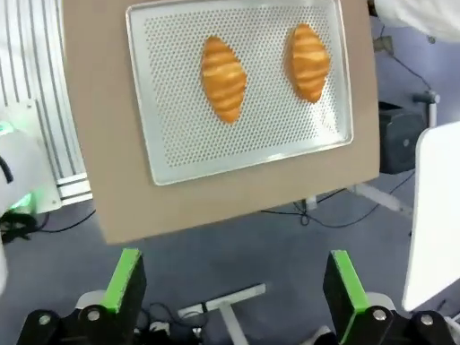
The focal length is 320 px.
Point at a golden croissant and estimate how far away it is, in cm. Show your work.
Location: (222, 72)
Edge pixels: (224, 42), (224, 120)
Apparent size = 120 - 42 = 78 px
True size ≈ 13.1 cm
Distance from the camera = focal length × true size / apparent size = 320 × 13.1 / 78 = 53.7 cm
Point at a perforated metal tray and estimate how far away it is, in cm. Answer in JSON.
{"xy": [191, 145], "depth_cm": 56.1}
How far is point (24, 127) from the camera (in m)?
0.568
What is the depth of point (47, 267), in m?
1.406
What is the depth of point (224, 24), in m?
0.531
